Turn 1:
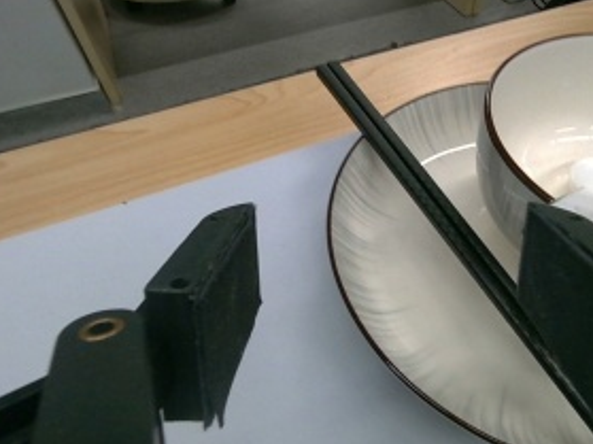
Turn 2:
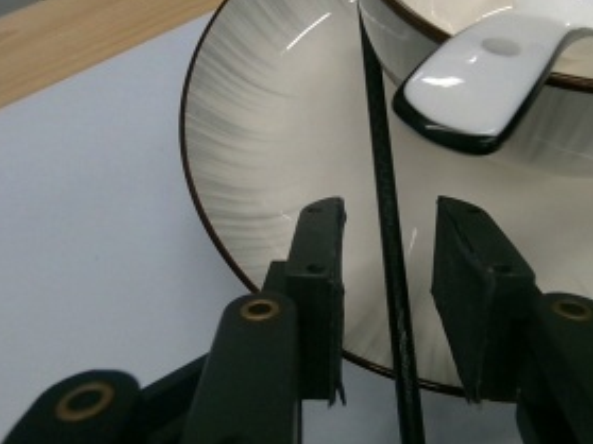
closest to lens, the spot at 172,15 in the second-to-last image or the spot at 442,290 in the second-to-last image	the spot at 442,290 in the second-to-last image
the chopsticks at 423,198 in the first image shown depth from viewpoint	17.6 centimeters
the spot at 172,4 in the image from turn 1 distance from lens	158.4 centimeters
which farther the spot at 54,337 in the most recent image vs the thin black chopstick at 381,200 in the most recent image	the spot at 54,337 in the most recent image
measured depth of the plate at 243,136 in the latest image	15.2 centimeters
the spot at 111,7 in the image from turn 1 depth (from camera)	160.6 centimeters
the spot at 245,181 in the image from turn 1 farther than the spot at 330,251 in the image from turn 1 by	7.1 centimeters
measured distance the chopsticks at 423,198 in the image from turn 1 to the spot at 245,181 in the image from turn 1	10.1 centimeters
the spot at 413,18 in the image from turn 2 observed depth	8.6 centimeters
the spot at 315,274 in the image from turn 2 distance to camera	7.4 centimeters
